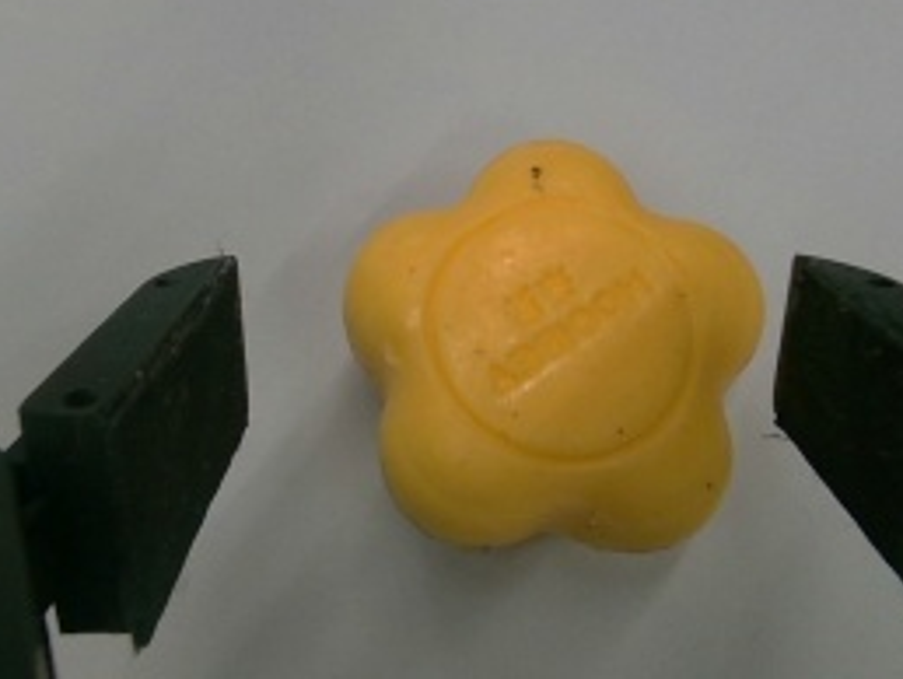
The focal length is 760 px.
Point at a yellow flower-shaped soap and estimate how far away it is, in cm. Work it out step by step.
Pixel: (551, 309)
Opposite edges: (350, 340), (749, 350)
Apparent span = √((749 - 350)² + (350 - 340)²) = 399 px
True span ≈ 5.8 cm
Distance from the camera = focal length · true span / apparent span = 760 · 5.8 / 399 = 11.0 cm
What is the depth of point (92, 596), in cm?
6.8
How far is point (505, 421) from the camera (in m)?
0.103
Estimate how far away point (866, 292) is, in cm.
8.5
